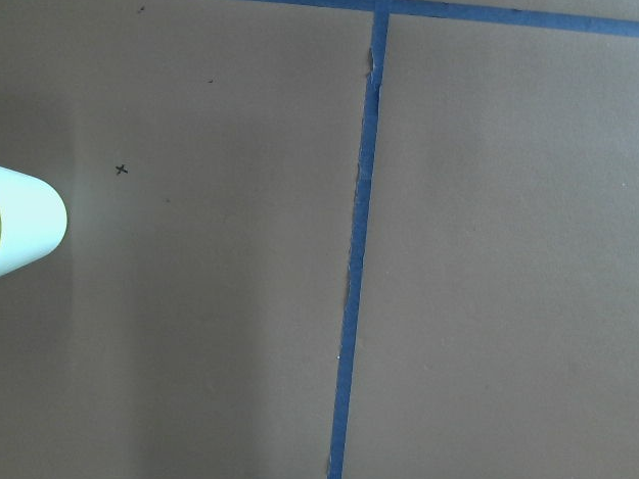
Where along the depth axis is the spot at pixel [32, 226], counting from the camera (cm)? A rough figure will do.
Roughly 27 centimetres.

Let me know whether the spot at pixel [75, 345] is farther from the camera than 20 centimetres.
yes

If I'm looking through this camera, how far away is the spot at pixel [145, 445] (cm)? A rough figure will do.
Maybe 34 centimetres.

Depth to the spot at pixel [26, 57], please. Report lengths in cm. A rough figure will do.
Around 31 centimetres.

